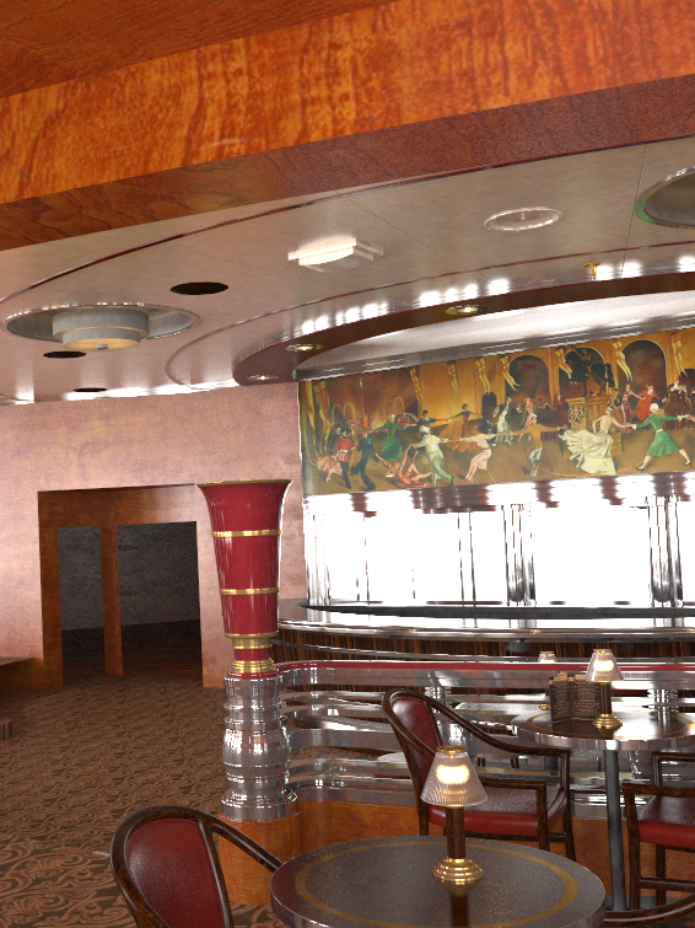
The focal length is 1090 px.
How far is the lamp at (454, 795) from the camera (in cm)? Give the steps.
Edges: (453, 745), (453, 886)
Physical span ≈ 28.2 cm
Span in the image = 886 - 745 = 141 px
Depth = focal length · physical span / span in the image = 1090 · 28.2 / 141 = 218.0 cm
